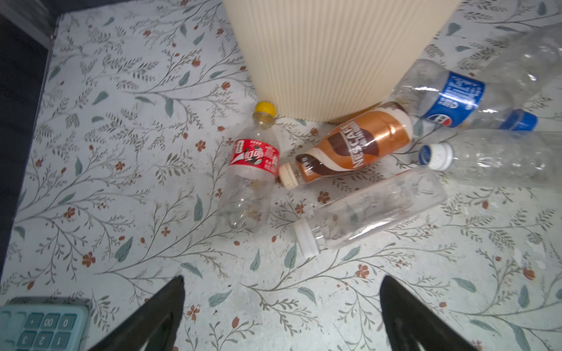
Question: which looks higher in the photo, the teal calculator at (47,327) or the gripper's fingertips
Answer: The gripper's fingertips.

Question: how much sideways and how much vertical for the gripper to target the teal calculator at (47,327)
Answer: Left by 0.277 m, down by 0.168 m.

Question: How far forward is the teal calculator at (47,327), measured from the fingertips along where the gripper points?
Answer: About 0.076 m.

